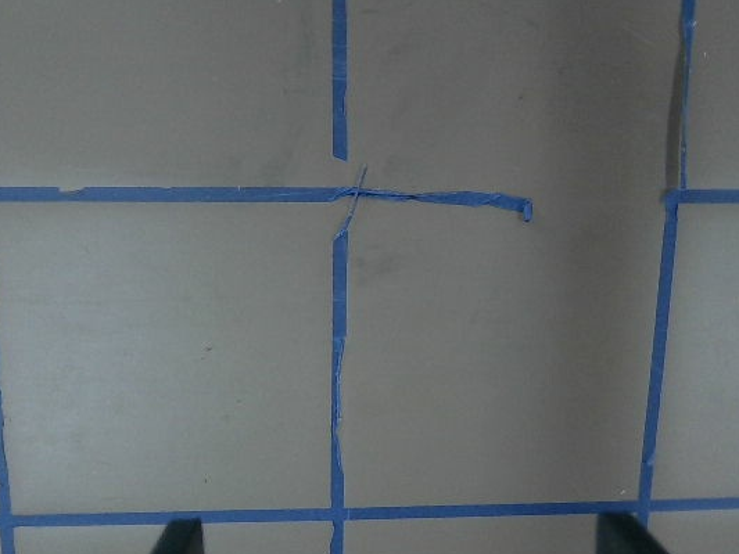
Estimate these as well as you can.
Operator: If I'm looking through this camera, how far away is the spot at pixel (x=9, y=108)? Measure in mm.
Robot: 422 mm.
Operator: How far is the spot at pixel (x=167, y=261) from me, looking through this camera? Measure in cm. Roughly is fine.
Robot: 45 cm.
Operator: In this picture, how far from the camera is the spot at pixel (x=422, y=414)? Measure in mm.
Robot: 482 mm.
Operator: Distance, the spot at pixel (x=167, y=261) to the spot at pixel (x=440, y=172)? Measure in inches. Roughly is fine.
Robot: 8 in.
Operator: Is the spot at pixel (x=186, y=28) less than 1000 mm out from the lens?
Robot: Yes.
